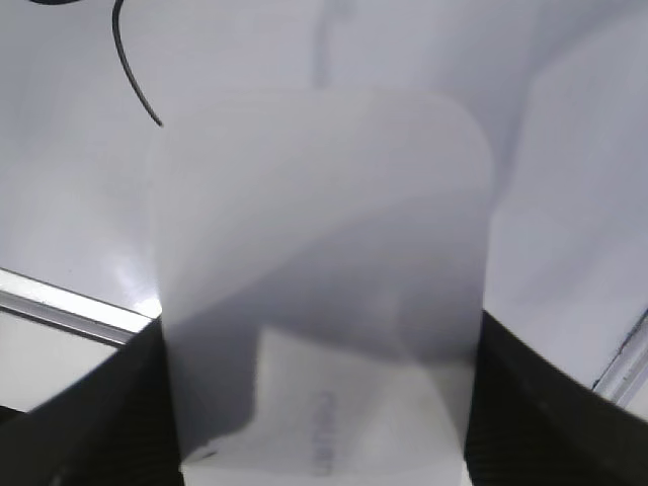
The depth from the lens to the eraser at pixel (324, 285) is 9.4 cm.
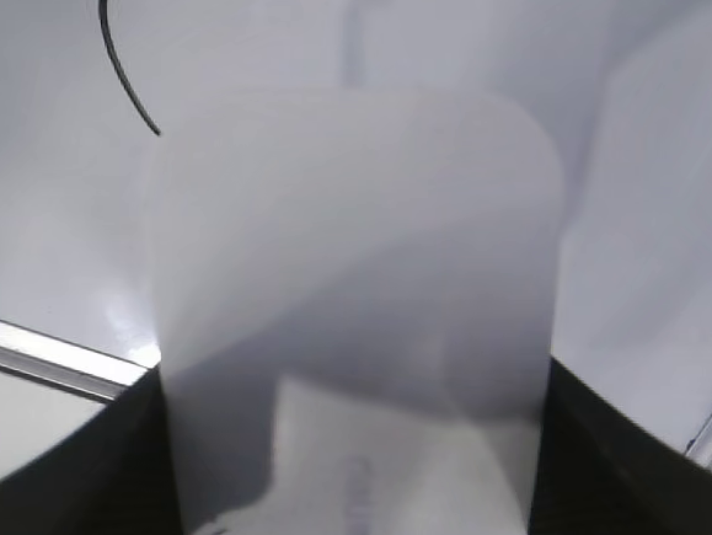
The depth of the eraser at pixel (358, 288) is 9.4 cm.
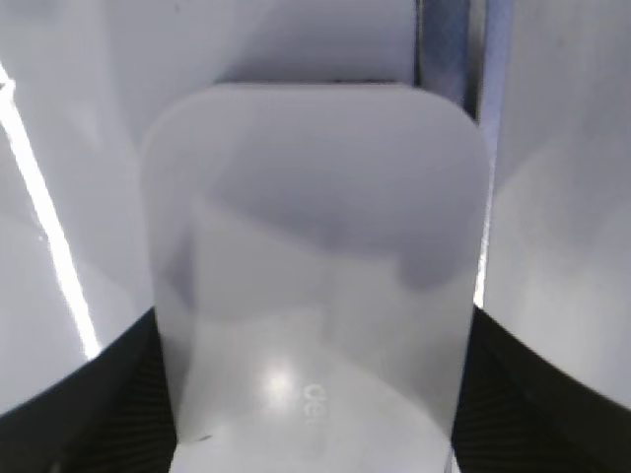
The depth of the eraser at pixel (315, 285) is 9.5 cm.
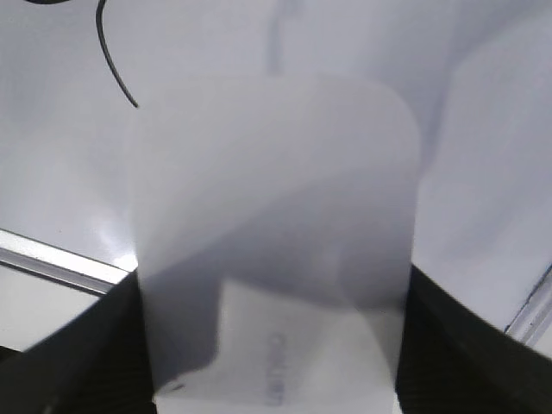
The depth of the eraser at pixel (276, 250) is 9.5 cm.
